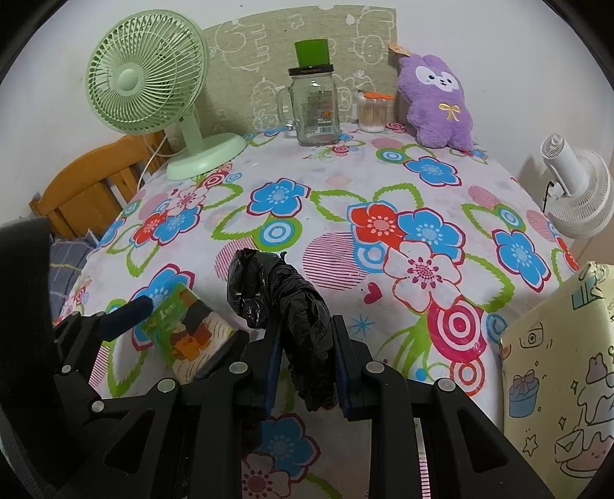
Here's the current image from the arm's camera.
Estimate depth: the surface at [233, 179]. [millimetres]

325 millimetres.

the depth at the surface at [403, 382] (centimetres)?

6.8 centimetres.

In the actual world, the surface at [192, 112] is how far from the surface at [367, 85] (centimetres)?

35.4 centimetres.

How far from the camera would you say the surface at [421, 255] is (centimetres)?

19.1 centimetres.

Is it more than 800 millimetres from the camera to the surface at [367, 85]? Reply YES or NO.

NO.

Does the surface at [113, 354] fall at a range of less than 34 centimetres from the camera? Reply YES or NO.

YES.

